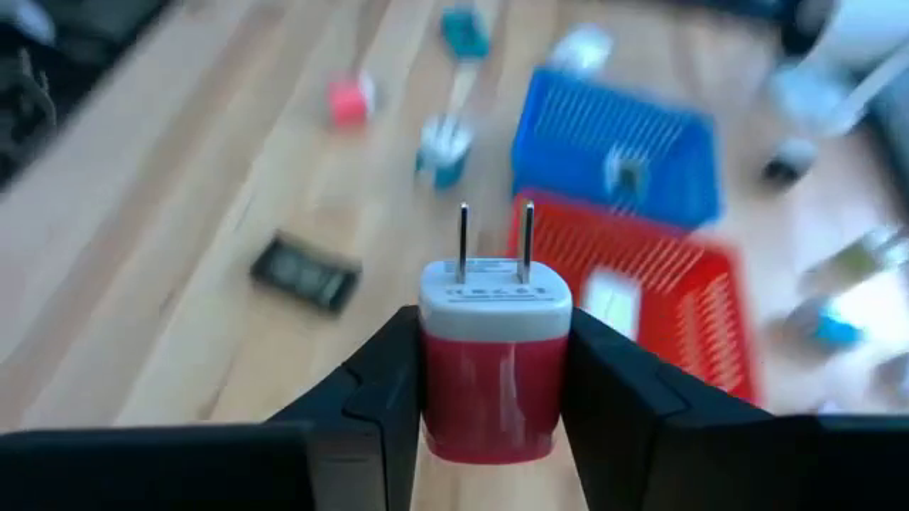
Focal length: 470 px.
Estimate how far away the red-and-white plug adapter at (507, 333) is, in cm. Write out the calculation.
Physical size: about 2.8 cm
Edge pixels: (423, 335), (569, 332)
Size in the image = sqrt((569 - 423)^2 + (335 - 332)^2) = 146 px
Depth = focal length * physical size / size in the image = 470 * 2.8 / 146 = 9.0 cm
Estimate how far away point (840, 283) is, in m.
0.382
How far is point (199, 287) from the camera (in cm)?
29.7
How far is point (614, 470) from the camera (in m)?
0.073
